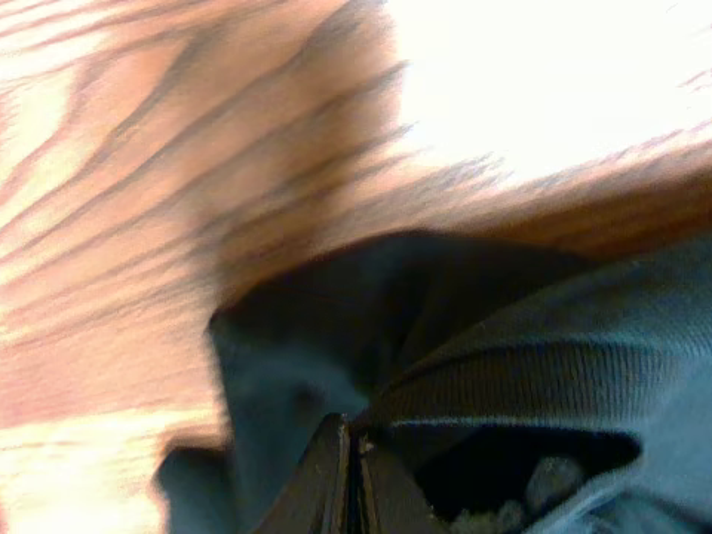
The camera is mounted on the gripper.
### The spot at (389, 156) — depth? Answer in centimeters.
14.2 cm

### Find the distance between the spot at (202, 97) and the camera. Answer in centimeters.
13.6 cm

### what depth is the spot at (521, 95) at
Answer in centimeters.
13.2 cm

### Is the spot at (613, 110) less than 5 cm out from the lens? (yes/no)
no

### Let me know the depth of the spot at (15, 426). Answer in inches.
8.0 in

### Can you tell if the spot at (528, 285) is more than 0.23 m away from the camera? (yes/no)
no

